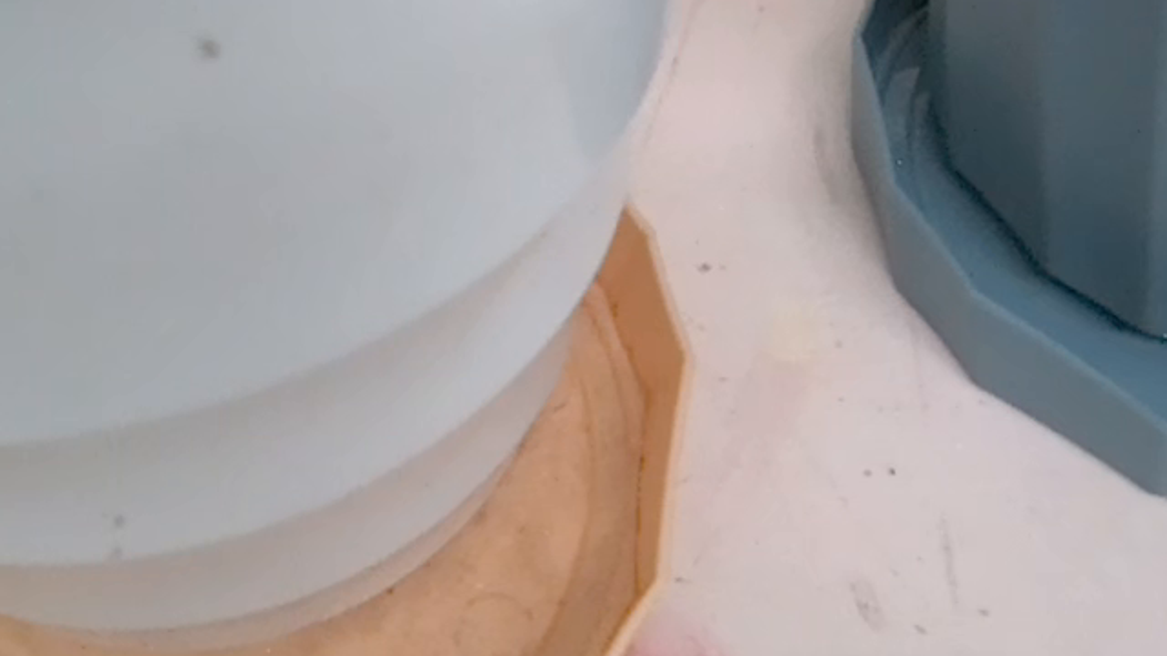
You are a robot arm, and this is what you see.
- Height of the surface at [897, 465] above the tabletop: 0.000 meters
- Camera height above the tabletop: 0.157 meters
